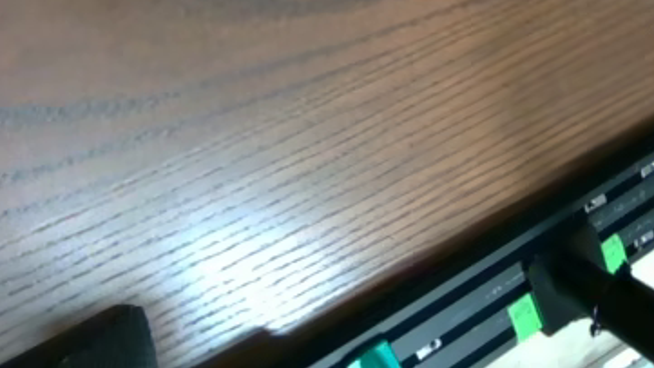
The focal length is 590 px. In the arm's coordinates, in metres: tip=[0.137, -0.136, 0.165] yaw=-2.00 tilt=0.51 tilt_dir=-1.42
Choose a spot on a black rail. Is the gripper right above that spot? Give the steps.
Black rail: pixel (468, 330)
Going straight down, the gripper lands at: (238, 136)
Error right in the image ~ 0.107 m
Error up in the image ~ -0.106 m
Image right, in the arm's axes = (cos(yaw), sin(yaw)) = (cos(-2.00), sin(-2.00)) = (-0.416, -0.909)
Image up, in the arm's axes = (-sin(yaw), cos(yaw)) = (0.909, -0.416)
Move = error right * image right + error up * image up = 0.107 * (-0.416, -0.909) + (-0.106) * (0.909, -0.416) = (-0.141, -0.053) m
Target = tip + move = (0.137, -0.136) + (-0.141, -0.053) = (-0.004, -0.189) m
Length of the move = sqrt((-0.141)**2 + (-0.053)**2) = 0.151 m
Lined up (within 0.02 m)? 0.151 >= 0.02, so no
